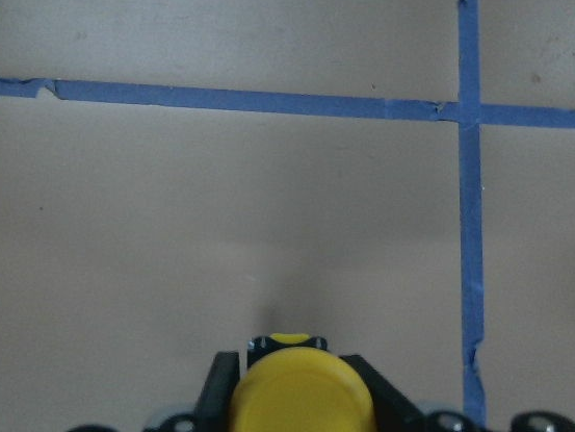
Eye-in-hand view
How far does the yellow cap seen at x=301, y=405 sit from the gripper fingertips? about 2.5 centimeters
